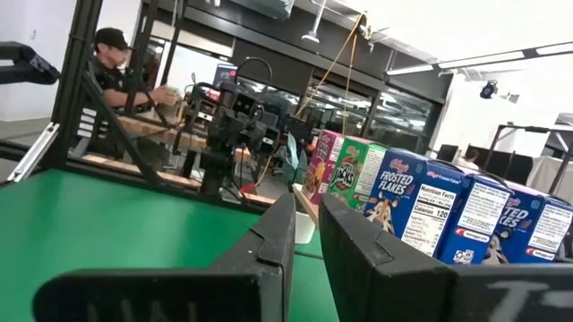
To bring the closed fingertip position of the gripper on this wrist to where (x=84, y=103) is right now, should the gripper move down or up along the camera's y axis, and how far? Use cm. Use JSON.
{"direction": "up", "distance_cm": 15.1}

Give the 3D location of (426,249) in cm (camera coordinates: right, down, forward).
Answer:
(12.9, 8.2, 26.6)

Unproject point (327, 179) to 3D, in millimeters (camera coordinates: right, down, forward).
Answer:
(68, 32, 483)

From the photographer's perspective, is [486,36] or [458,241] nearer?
[458,241]

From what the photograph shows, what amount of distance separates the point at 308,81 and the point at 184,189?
4373 mm

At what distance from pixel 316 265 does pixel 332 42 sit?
15.641 feet

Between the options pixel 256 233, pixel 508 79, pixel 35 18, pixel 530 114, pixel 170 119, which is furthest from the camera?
pixel 508 79

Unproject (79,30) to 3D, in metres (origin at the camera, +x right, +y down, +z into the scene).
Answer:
(-0.449, -0.280, 0.630)

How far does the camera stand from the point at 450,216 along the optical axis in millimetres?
271

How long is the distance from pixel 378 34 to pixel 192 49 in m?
2.919

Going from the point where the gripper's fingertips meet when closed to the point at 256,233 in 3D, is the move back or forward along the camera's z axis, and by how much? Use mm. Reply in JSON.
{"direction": "back", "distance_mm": 35}

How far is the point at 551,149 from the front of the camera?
136.05 inches

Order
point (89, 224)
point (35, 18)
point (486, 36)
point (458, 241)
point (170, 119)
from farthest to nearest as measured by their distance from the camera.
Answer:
point (486, 36)
point (35, 18)
point (170, 119)
point (89, 224)
point (458, 241)

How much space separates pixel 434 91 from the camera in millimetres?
5259

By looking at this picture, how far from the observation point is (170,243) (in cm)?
51.0

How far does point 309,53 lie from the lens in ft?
15.637

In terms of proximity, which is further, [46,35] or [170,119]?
[46,35]

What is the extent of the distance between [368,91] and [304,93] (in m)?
1.121

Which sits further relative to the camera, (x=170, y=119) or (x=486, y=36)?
(x=486, y=36)

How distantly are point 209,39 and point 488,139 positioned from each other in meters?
4.629

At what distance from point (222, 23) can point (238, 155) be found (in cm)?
431.7

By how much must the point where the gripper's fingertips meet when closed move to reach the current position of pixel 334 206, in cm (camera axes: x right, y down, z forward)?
(0.5, -0.4, -1.5)

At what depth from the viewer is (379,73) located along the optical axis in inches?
198.28

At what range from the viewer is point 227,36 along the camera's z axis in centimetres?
450.8

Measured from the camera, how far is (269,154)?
63.8cm

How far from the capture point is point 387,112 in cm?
517.9

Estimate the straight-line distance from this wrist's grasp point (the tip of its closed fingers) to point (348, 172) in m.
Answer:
0.288
